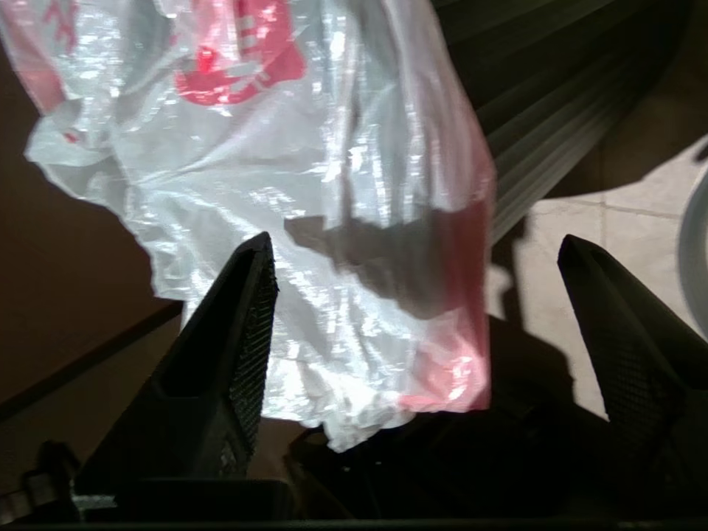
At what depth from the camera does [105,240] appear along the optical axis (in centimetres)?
72.4

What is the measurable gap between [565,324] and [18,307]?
0.692 m

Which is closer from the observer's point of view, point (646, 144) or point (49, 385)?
point (646, 144)

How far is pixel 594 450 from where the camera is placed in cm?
50.1

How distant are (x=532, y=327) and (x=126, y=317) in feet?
2.015

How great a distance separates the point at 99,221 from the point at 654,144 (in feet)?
2.306

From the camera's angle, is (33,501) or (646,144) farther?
(33,501)

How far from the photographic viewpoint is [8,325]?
0.661 m

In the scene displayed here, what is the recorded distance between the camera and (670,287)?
1.148 ft

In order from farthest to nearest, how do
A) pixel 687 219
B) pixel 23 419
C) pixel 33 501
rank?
pixel 23 419 > pixel 33 501 > pixel 687 219

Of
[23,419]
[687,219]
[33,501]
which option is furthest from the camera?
[23,419]

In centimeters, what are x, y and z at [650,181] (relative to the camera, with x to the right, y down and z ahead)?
(21.1, -6.0, 32.4)

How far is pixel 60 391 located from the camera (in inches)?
28.09

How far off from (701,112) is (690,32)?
0.157 ft

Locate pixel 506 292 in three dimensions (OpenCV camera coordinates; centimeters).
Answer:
(15.9, 2.8, 48.8)

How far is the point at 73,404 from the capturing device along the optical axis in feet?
2.408

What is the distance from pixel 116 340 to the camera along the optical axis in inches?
30.10

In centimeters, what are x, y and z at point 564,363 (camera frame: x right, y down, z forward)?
(21.8, 10.2, 47.8)

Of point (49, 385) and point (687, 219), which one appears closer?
point (687, 219)

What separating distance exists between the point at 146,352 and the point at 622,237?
0.728m

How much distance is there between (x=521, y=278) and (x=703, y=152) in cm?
20.2

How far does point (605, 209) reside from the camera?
1.185 feet

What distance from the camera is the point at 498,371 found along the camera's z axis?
547 millimetres
